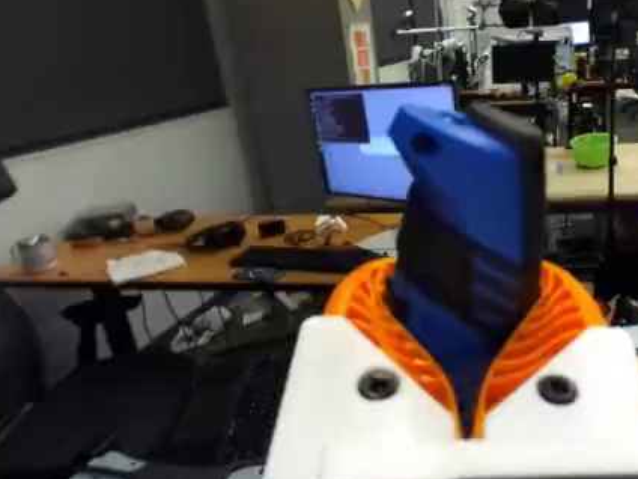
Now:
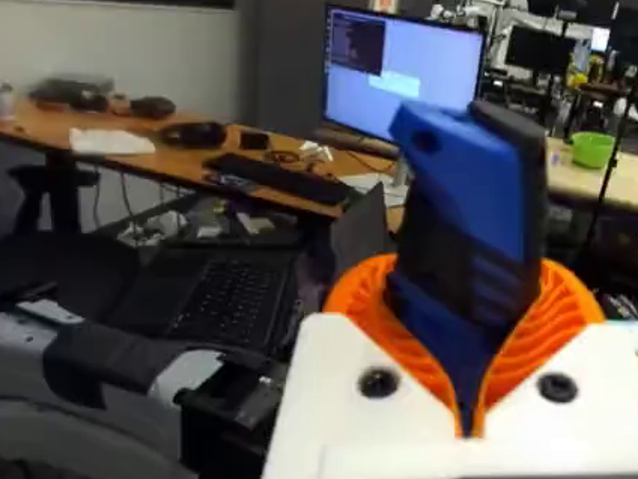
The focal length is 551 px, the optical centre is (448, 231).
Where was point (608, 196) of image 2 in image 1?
[617, 192]
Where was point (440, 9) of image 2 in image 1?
[419, 50]
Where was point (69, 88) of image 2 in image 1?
[98, 222]
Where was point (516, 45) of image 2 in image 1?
[499, 64]
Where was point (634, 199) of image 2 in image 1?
out of view
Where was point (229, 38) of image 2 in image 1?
[228, 134]
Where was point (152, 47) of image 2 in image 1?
[163, 162]
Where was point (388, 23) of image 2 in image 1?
[365, 94]
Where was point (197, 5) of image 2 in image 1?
[194, 112]
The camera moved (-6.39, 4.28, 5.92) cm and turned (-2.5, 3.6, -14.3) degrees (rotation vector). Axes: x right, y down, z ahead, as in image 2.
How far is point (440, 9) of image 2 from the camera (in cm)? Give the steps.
Same point in image 1: (419, 50)
Lens distortion: small
Without the rotation = (419, 50) rotated by (2.5, -3.6, 14.3) degrees = (433, 17)
Disparity in y = 17 - 9 = 8 px, too small to triangulate
Estimated depth ≈ 555.6 cm
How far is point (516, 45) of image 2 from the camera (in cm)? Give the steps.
Same point in image 1: (499, 64)
Lens distortion: small
Without the rotation = (499, 64) rotated by (2.5, -3.6, 14.3) degrees = (508, 52)
Disparity in x = 508 - 516 = -8 px, too small to triangulate
Estimated depth ≈ 546.0 cm
